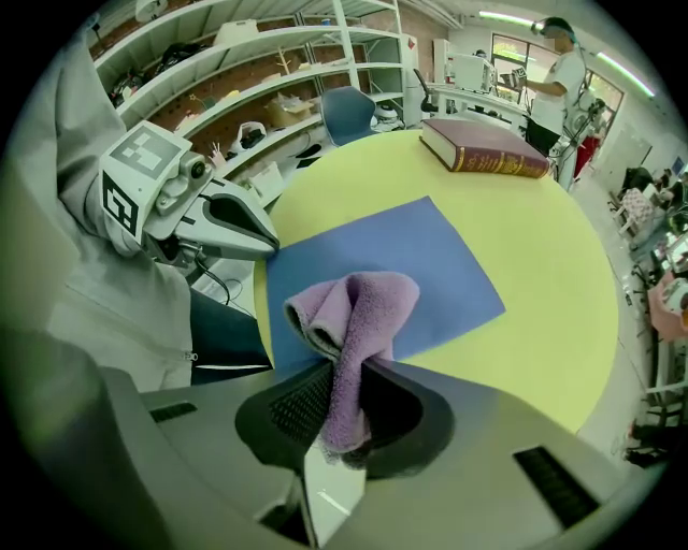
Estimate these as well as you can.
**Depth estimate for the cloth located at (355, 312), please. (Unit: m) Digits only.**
0.108

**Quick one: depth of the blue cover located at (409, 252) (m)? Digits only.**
0.154

